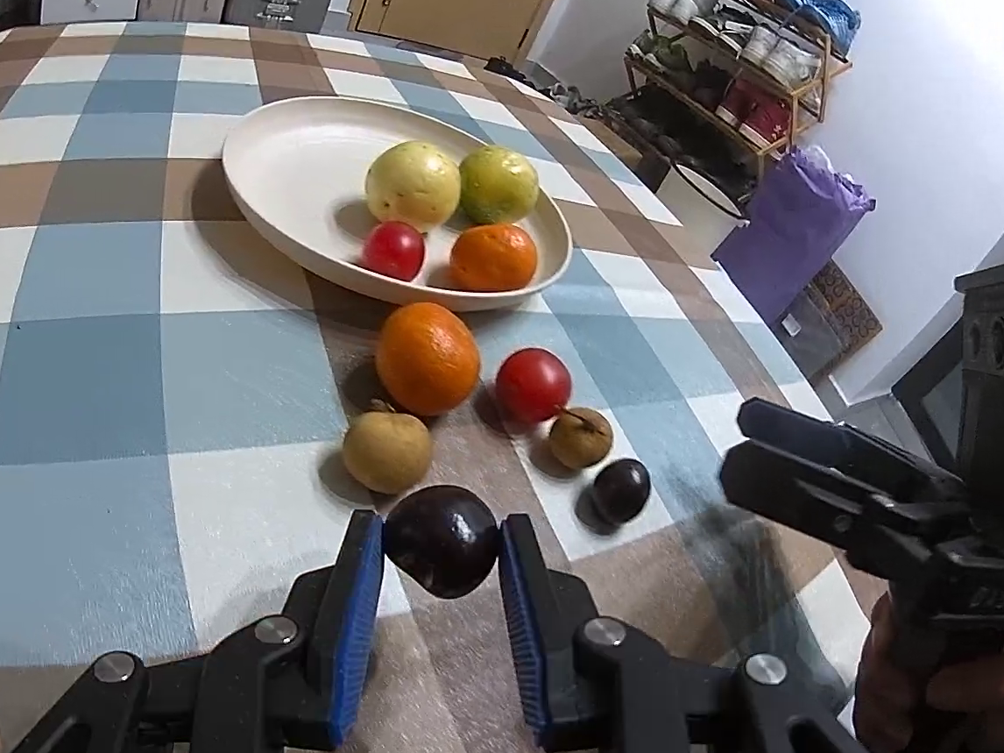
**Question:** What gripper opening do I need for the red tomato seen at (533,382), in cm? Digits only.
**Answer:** 3.8

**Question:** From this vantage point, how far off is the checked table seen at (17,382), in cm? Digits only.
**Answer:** 17.1

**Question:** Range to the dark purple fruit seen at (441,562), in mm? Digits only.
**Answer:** 121

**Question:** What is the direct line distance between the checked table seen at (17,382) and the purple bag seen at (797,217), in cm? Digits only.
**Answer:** 175.8

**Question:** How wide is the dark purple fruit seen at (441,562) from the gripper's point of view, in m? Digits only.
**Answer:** 0.028

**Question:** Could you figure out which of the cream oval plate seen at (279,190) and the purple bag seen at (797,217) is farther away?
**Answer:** purple bag

